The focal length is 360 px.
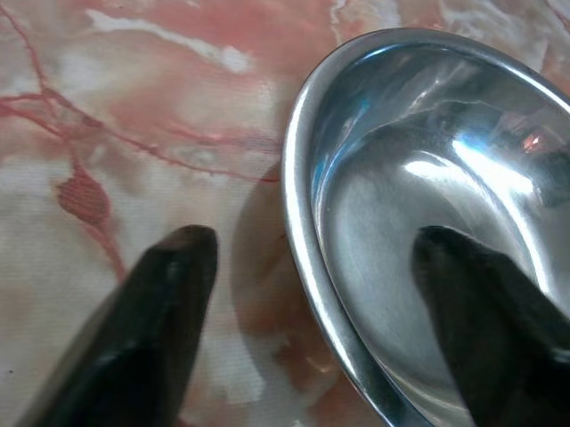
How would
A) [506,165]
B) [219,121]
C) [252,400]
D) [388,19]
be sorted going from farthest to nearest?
1. [388,19]
2. [506,165]
3. [219,121]
4. [252,400]

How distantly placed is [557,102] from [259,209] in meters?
0.147

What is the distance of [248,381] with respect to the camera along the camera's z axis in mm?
115

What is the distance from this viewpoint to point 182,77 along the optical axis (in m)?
0.161

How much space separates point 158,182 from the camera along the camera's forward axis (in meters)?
0.136

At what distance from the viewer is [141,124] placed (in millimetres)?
145

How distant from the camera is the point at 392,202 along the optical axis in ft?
0.539

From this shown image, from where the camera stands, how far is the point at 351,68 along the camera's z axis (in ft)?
0.438

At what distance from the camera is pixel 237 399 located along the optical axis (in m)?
0.112

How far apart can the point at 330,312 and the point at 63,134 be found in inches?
4.64

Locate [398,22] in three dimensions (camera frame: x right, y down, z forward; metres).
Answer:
(0.074, -0.128, 0.240)

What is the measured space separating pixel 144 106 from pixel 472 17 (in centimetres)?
26.4

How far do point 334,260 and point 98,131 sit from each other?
4.11 inches

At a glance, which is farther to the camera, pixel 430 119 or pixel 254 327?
pixel 430 119

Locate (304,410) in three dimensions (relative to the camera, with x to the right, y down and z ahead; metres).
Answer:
(0.005, 0.064, 0.117)

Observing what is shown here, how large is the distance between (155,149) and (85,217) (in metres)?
0.037

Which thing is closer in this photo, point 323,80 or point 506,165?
point 323,80

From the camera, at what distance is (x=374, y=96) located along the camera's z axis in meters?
0.156

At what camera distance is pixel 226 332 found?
4.68 inches

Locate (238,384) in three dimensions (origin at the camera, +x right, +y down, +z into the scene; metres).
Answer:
(-0.016, 0.054, 0.114)

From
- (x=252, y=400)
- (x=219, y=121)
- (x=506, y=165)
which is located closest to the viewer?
(x=252, y=400)

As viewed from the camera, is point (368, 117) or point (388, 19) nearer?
point (368, 117)

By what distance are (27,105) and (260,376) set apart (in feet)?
0.429
